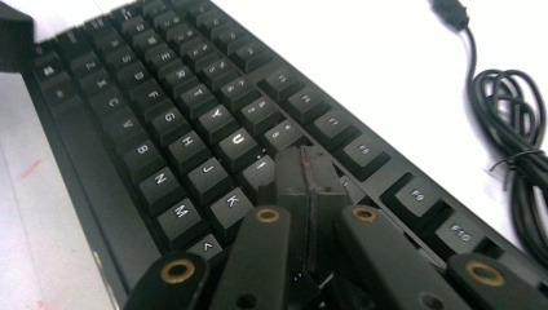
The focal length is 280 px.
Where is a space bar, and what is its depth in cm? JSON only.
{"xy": [129, 243], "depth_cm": 10.9}
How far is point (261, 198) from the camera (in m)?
0.089
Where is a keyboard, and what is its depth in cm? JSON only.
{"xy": [173, 105], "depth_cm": 14.3}
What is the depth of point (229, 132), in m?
0.135
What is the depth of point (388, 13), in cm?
21.2
